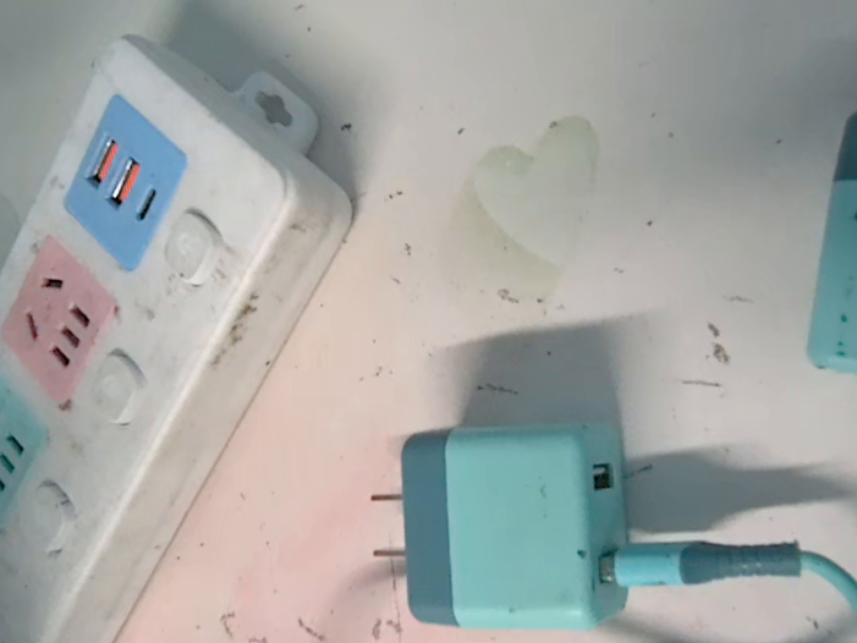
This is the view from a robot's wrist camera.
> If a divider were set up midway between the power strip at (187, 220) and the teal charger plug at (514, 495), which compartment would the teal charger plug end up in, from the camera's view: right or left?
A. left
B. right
B.
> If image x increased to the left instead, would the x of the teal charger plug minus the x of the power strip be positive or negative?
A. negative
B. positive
A.
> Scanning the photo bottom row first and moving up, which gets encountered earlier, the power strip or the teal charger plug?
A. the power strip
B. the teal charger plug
B.
